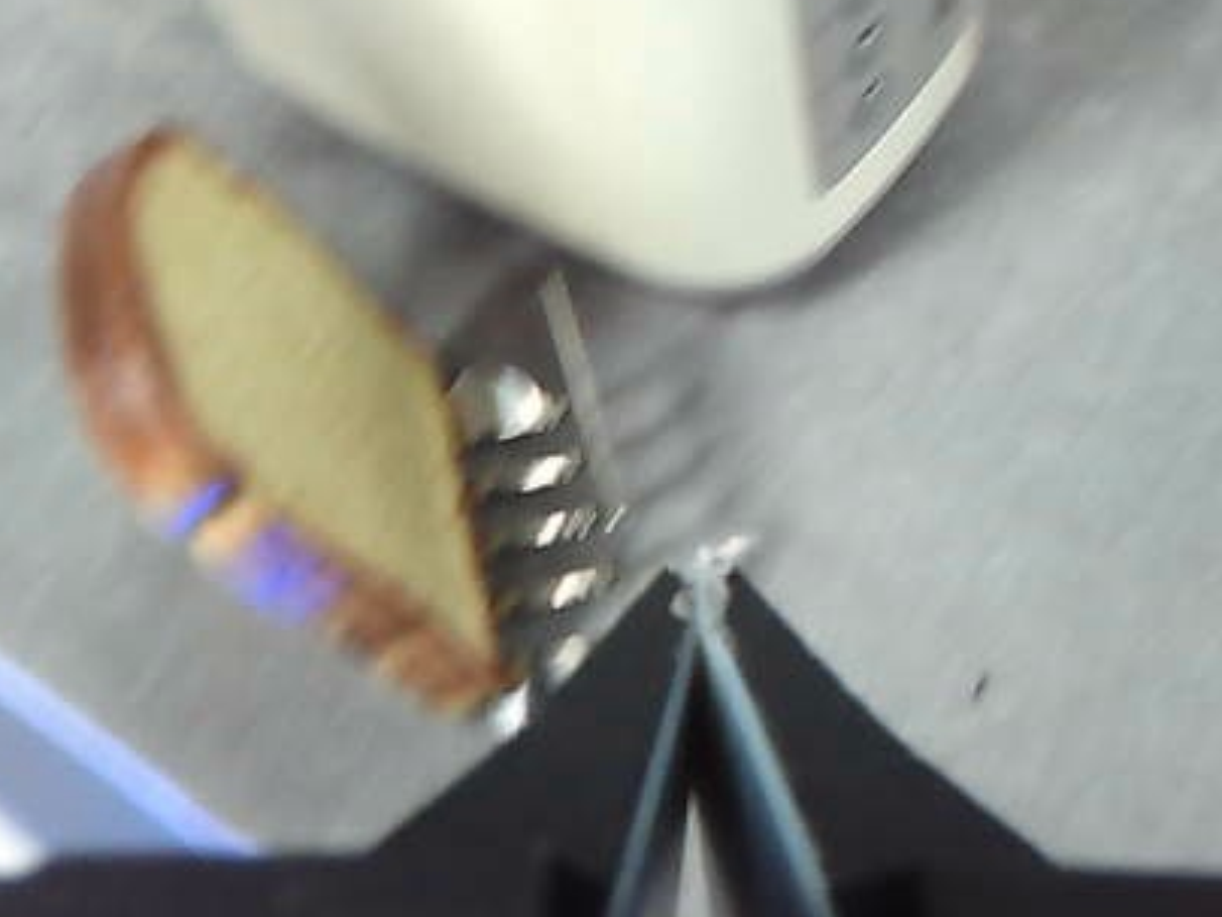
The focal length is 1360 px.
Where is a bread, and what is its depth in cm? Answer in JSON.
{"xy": [264, 413], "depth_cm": 28.0}
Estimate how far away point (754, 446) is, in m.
0.39
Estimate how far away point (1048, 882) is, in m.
0.06
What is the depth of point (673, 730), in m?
0.10
